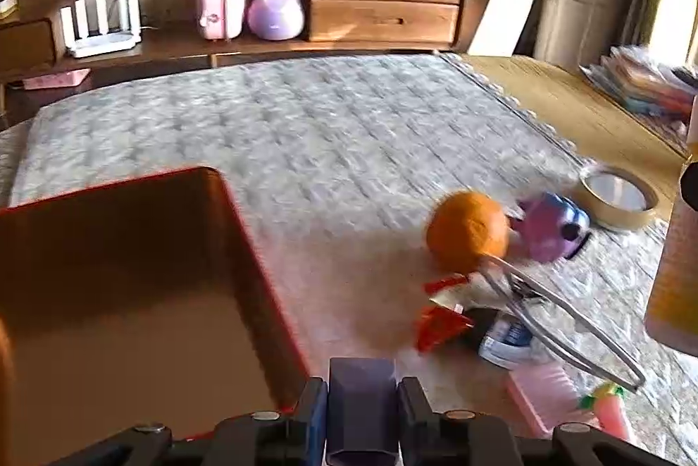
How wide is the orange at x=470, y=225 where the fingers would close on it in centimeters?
5.2
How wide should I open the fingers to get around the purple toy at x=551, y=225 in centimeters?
4.6
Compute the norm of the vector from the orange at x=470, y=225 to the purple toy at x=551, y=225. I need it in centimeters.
6.0
